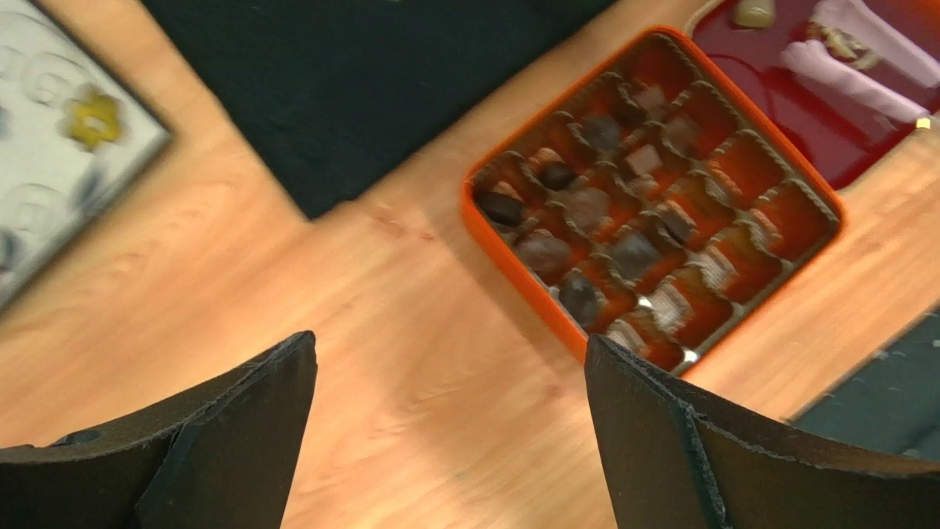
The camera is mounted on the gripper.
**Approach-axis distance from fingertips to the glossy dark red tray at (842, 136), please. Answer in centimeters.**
24.5 centimeters

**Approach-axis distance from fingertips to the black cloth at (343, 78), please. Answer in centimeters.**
27.2 centimeters

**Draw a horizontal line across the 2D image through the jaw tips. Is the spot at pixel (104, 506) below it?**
yes

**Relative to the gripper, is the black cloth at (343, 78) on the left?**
yes

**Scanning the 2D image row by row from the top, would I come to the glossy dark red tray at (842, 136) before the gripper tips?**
yes

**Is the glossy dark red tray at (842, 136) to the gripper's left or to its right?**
right

